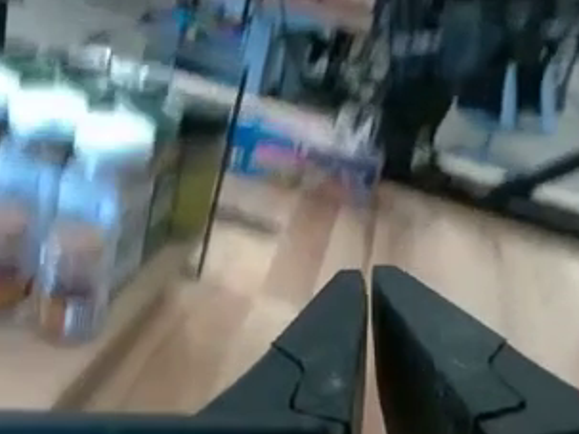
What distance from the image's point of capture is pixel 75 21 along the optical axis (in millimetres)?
3265

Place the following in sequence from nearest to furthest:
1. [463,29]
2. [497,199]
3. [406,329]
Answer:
[406,329], [463,29], [497,199]

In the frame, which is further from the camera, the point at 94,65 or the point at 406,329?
the point at 94,65

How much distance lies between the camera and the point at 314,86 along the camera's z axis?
3176 mm

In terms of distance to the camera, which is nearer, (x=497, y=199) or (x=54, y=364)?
(x=54, y=364)

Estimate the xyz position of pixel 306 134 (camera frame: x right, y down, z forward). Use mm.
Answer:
(20, -94, 705)

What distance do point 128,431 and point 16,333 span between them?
1.146 ft

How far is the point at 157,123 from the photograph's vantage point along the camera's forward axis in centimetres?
38.8

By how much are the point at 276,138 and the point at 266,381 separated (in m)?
0.644

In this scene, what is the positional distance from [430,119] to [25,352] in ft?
1.839

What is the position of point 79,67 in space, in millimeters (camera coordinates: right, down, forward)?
(-149, -106, 436)

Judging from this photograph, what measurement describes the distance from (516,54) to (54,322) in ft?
1.388

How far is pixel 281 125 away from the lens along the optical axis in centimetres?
70.9

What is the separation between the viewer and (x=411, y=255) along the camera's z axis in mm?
638

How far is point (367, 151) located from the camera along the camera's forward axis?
707mm

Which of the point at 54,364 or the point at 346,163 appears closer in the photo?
the point at 54,364

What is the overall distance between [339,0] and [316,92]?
884 mm

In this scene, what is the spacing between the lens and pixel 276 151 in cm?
70.8

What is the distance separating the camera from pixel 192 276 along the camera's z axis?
0.516 meters

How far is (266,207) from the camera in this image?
0.656 metres

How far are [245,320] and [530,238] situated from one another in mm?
427

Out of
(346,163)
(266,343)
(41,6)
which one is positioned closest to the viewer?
(266,343)

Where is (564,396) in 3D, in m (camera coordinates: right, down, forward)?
(0.027, 0.018, 0.062)
